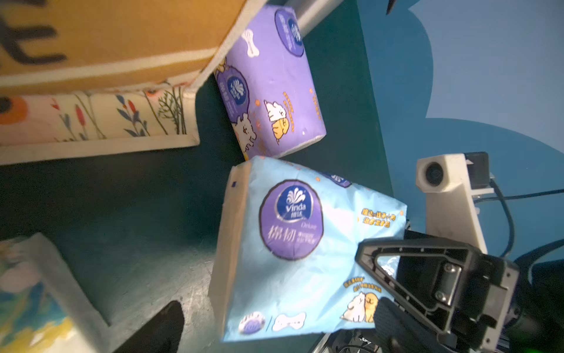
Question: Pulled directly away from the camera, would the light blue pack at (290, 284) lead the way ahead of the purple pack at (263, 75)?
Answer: no

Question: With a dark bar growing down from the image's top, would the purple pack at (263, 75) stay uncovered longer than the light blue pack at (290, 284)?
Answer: no

